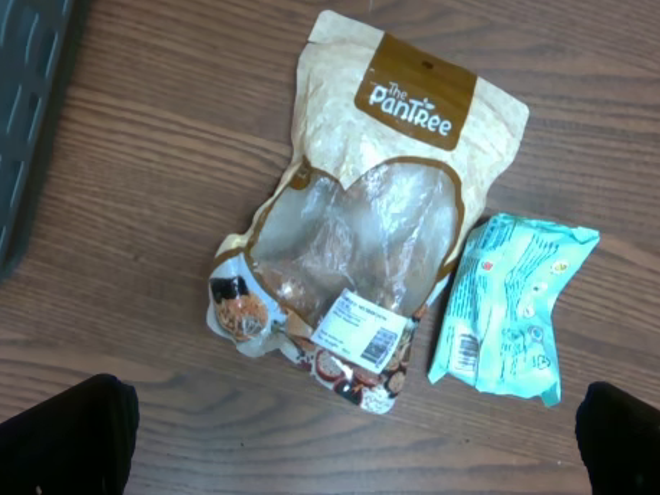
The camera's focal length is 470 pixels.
Input: Quick check: fingertips to the beige snack pouch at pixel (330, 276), along the approach axis, how far (millimeters)?
Output: That'd be 165 mm.
Input: Quick check: fingertips to the teal packet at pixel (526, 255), along the approach axis, how far (millimeters)?
Output: That'd be 181 mm.
Input: What's the left-right separation from the fingertips to the beige snack pouch (millimeters)?
Output: Something like 13 mm left.
Input: Checking alignment with the teal packet: does the arm go left or right?
Output: From what I can see, right.
